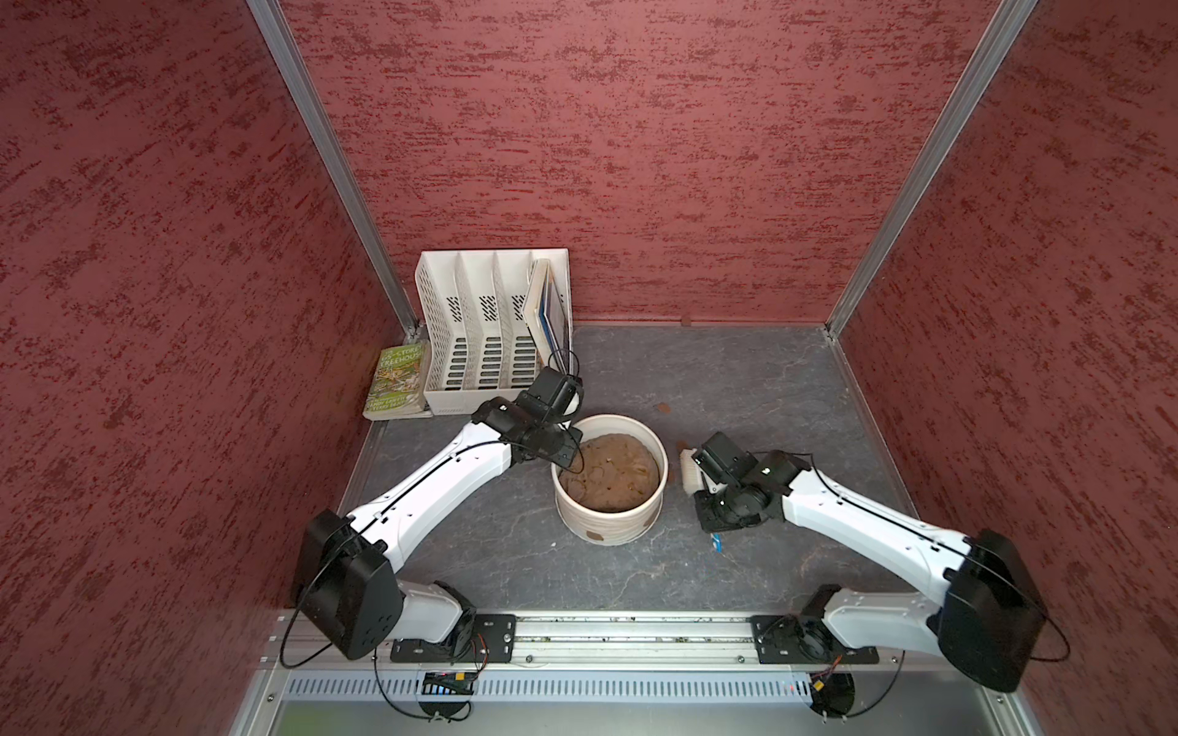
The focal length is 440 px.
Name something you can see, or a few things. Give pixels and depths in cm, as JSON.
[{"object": "white ceramic pot with mud", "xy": [610, 492], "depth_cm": 80.8}, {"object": "green paperback book", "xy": [398, 390], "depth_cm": 104.4}, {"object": "aluminium base rail", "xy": [692, 647], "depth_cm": 75.4}, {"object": "white plastic file organizer", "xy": [477, 345], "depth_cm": 117.6}, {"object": "book in organizer", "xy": [546, 314], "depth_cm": 91.0}]
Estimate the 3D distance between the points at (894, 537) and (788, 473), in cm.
13.3
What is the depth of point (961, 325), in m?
0.84
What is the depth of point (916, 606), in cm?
51.6
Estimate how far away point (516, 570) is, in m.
0.83
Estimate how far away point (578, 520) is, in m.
0.76
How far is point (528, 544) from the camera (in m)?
0.86
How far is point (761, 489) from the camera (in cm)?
57.4
